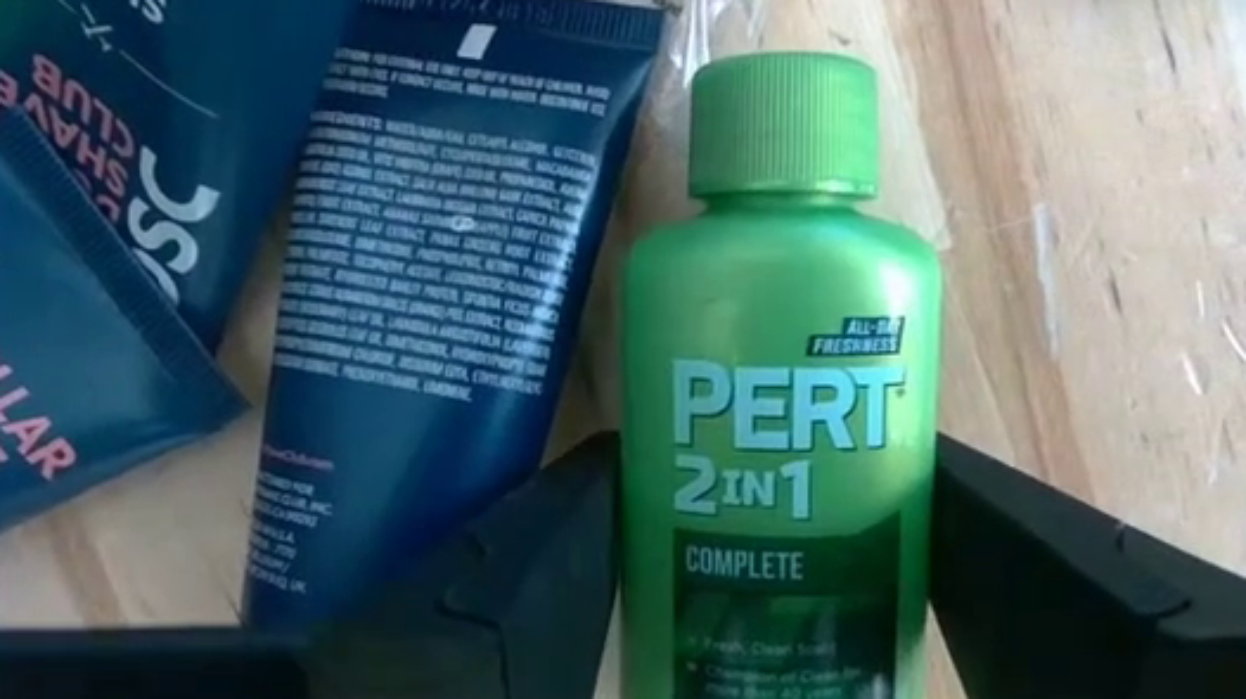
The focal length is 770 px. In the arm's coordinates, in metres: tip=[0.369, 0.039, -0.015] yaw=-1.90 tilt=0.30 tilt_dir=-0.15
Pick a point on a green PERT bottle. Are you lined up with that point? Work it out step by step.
Green PERT bottle: at (778, 375)
Going straight down, the gripper lands at: (778, 455)
Error right in the picture ≈ -0.002 m
Error up in the picture ≈ 0.015 m
Picture right, in the arm's axes = (cos(yaw), sin(yaw)) = (cos(-1.90), sin(-1.90)) = (-0.323, -0.946)
Picture up, in the arm's axes = (-sin(yaw), cos(yaw)) = (0.946, -0.323)
Move = error right · picture right + error up · picture up = -0.002 · (-0.323, -0.946) + 0.015 · (0.946, -0.323) = (0.015, -0.003) m
New position = tip + move = (0.369, 0.039) + (0.015, -0.003) = (0.384, 0.036) m
Distance to move = √(0.015² + (-0.003)²) = 0.015 m
Lined up (within 0.02 m)? 0.015 < 0.02, so yes
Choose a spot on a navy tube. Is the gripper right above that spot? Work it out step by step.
Navy tube: at (441, 254)
Going straight down, the gripper lands at: (778, 455)
Error right in the picture ≈ -0.038 m
Error up in the picture ≈ 0.027 m
Picture right, in the arm's axes = (cos(yaw), sin(yaw)) = (cos(-1.90), sin(-1.90)) = (-0.323, -0.946)
Picture up, in the arm's axes = (-sin(yaw), cos(yaw)) = (0.946, -0.323)
Move = error right · picture right + error up · picture up = -0.038 · (-0.323, -0.946) + 0.027 · (0.946, -0.323) = (0.038, 0.027) m
New position = tip + move = (0.369, 0.039) + (0.038, 0.027) = (0.407, 0.066) m
Distance to move = √(0.038² + 0.027²) = 0.047 m
Lined up (within 0.02 m)? 0.047 ≥ 0.02, so no
